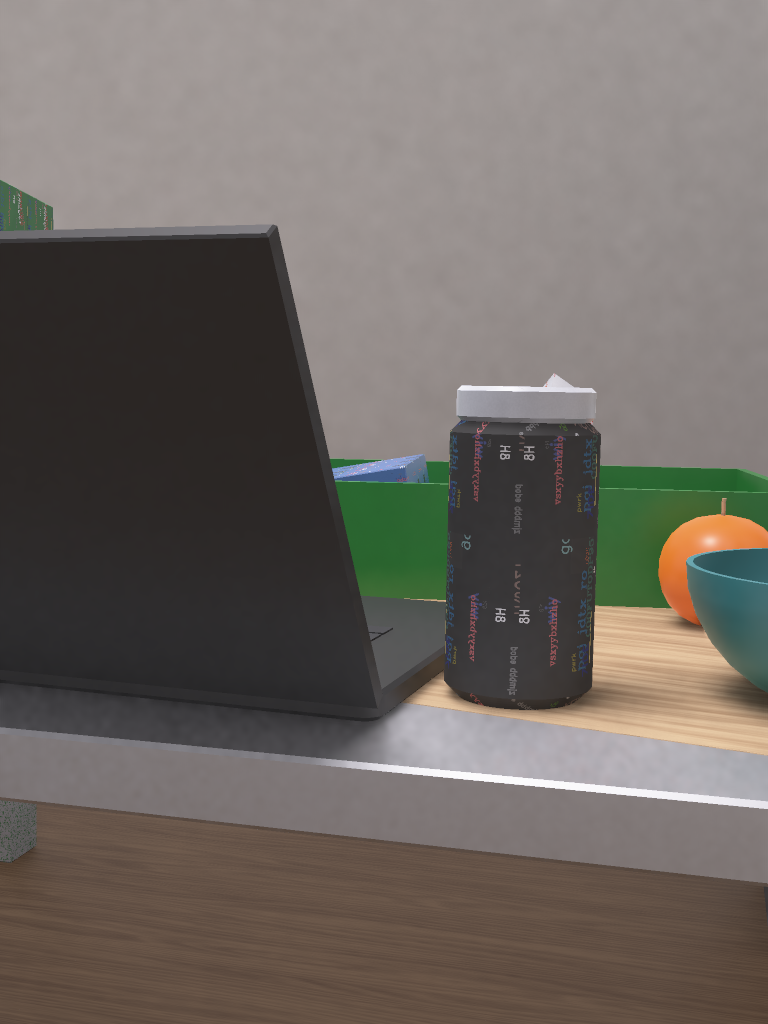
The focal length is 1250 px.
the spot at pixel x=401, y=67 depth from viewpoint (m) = 3.748
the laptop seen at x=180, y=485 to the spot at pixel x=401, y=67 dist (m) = 3.547
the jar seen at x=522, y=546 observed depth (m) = 0.522
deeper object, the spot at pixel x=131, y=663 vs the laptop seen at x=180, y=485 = spot at pixel x=131, y=663
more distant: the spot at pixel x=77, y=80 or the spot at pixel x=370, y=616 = spot at pixel x=77, y=80
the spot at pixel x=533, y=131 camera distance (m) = 3.923
